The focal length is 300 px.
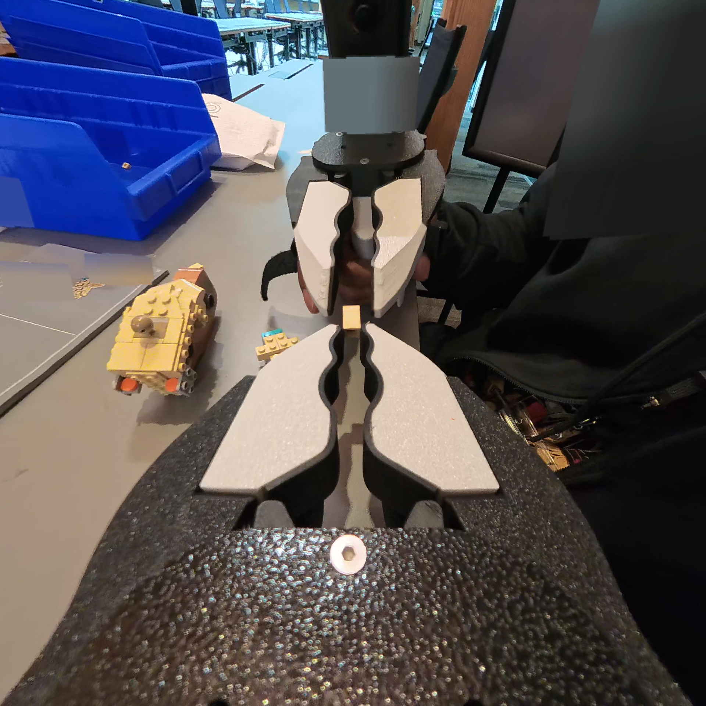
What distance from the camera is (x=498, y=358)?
0.267m

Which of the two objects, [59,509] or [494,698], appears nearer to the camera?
[494,698]

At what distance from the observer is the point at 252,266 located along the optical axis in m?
0.300

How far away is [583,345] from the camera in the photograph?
228mm

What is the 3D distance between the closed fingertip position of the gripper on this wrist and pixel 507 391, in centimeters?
19.9

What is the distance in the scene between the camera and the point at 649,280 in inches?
7.39

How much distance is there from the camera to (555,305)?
0.807ft

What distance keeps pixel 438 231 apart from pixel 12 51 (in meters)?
2.427

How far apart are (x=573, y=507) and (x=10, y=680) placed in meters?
0.206

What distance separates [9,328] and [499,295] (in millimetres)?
444

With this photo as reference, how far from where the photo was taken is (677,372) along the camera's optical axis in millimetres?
166

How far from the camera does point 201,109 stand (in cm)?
37.4

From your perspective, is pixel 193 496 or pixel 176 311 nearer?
pixel 193 496

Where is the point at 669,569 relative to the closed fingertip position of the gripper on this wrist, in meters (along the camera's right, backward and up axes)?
(0.166, -0.012, -0.124)

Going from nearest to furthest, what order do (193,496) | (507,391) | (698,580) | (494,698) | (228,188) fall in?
(494,698), (193,496), (698,580), (507,391), (228,188)

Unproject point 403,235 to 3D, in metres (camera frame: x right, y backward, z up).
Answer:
(0.026, -0.149, 0.059)

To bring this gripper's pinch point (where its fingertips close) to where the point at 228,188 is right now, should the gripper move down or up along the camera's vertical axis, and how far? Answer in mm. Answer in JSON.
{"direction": "up", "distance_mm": 219}

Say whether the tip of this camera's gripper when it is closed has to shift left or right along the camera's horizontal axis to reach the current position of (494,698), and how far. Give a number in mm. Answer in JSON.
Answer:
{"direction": "right", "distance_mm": 18}

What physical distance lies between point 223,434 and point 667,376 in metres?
0.234

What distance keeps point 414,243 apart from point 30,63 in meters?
0.552

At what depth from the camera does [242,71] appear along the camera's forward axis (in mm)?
3966

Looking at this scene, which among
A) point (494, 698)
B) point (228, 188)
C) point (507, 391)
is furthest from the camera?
point (228, 188)

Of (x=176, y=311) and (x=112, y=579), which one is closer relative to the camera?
(x=112, y=579)

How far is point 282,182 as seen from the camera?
1.448 ft

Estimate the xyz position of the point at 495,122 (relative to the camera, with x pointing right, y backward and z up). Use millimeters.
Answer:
(337, -699, 543)

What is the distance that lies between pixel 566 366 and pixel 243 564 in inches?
10.54

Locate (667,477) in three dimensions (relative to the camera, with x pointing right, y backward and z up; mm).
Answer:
(170, -161, -68)
